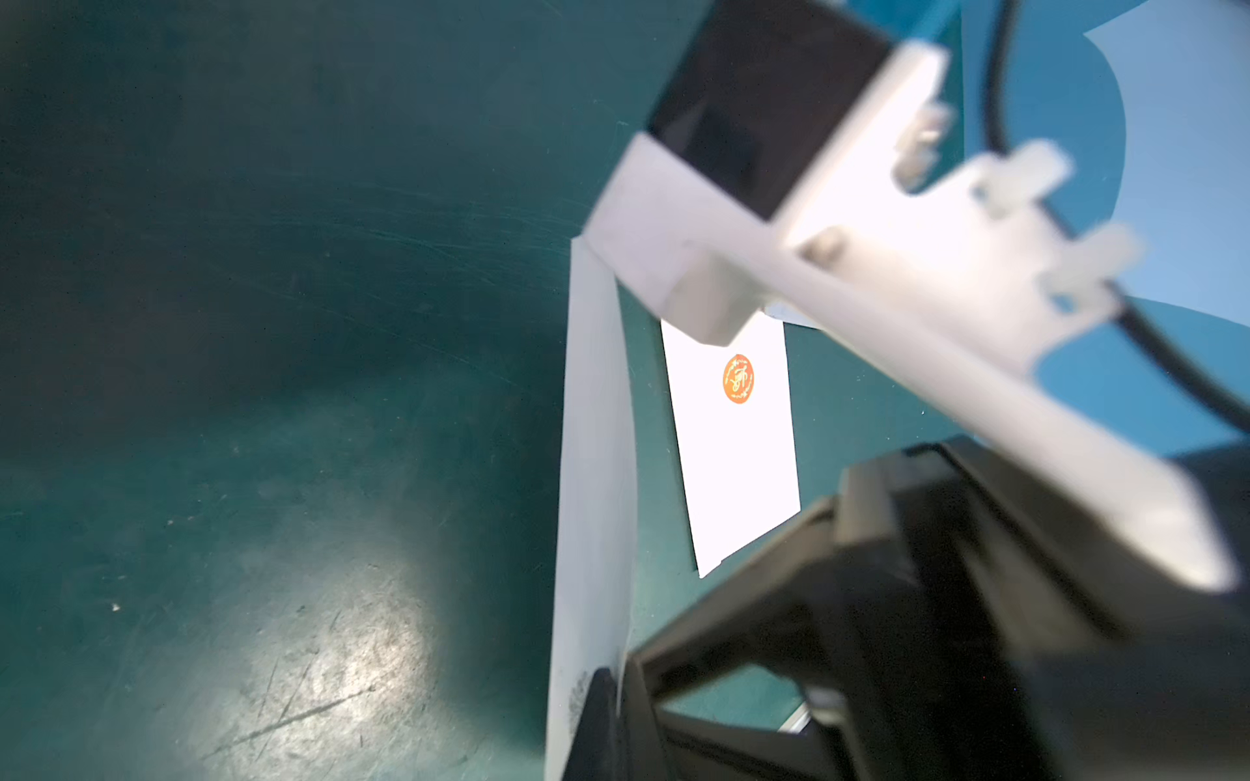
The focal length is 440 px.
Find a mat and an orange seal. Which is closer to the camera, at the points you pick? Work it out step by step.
Mat: pixel (352, 649), depth: about 17.5 cm
Orange seal: pixel (738, 379), depth: about 28.4 cm
Compare the depths: 17.5 < 28.4
Answer: mat
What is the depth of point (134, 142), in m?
0.133
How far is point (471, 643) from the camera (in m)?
0.202
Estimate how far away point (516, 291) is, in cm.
20.0
